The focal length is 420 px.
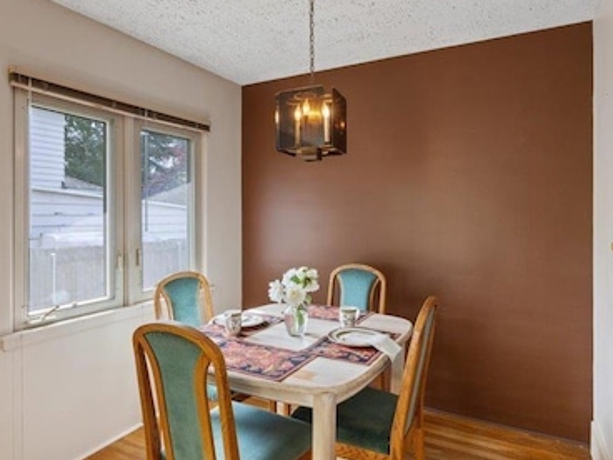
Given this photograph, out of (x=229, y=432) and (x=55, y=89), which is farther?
(x=55, y=89)

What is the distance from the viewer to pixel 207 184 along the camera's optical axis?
11.0ft

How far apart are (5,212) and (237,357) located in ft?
4.49

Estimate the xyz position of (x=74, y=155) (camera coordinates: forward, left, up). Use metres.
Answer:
(2.41, 1.35, 0.43)

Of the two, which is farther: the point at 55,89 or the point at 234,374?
the point at 55,89

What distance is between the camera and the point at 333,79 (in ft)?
10.6

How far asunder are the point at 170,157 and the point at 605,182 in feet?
8.86

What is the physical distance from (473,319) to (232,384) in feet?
6.02

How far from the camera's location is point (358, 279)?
2890 mm

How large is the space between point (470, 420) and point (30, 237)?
2.87m

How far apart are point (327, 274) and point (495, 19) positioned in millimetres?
2046

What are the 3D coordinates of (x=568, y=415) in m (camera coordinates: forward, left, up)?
(2.56, -1.56, -1.11)

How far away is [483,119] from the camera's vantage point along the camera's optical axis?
2.75 meters

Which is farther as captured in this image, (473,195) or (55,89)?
(473,195)

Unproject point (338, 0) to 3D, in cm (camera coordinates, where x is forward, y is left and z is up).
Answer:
(224, -17, 124)

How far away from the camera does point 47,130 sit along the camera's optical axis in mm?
2273

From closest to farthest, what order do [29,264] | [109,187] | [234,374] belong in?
[234,374] → [29,264] → [109,187]

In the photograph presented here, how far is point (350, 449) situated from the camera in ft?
5.93

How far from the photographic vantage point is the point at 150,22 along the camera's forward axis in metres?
2.48

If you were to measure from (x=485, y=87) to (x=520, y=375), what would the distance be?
185 centimetres

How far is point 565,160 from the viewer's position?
2548 mm

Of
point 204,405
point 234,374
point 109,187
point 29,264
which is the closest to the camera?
point 204,405

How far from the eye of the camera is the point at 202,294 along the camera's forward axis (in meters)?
2.64
